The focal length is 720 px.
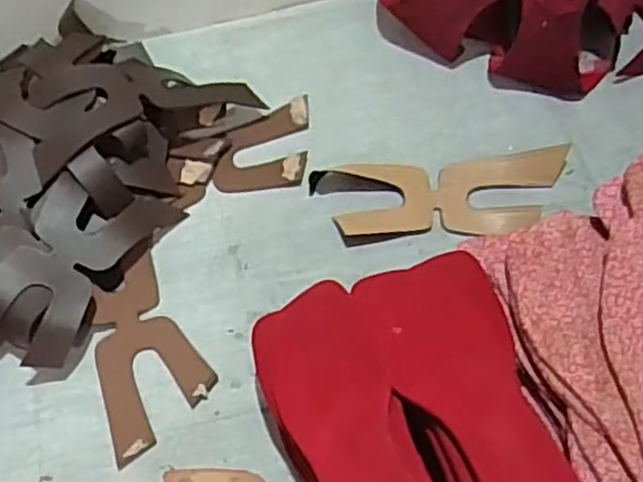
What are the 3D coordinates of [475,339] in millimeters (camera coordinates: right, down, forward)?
(103, 68, 480)

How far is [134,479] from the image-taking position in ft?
1.622

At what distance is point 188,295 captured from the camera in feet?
1.909

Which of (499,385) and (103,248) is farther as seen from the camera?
(103,248)

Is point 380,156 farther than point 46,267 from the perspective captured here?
Yes

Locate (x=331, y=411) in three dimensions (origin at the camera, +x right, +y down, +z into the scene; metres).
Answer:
(0.006, 0.112, 0.455)

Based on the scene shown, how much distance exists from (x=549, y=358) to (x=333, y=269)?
0.190 meters

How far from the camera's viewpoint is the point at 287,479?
1.639ft

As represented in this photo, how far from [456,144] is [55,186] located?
0.351 meters

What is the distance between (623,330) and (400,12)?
0.378m

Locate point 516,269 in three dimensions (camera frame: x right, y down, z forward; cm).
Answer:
(14.1, 2.3, 52.9)

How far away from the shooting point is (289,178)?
2.103 feet

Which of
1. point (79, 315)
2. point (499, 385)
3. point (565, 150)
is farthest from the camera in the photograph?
point (565, 150)

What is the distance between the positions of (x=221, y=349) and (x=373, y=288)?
0.136 m

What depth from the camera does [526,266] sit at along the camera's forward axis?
0.527 m

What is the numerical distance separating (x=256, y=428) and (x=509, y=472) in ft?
0.622

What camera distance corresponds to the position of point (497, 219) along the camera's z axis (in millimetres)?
619

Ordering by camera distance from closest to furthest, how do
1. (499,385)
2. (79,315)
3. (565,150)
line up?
(499,385) → (79,315) → (565,150)

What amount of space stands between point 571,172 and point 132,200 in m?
0.377

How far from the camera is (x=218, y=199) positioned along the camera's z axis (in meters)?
0.633

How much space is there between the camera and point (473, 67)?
719 mm

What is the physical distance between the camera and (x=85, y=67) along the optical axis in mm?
636

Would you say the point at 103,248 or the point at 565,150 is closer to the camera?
the point at 103,248
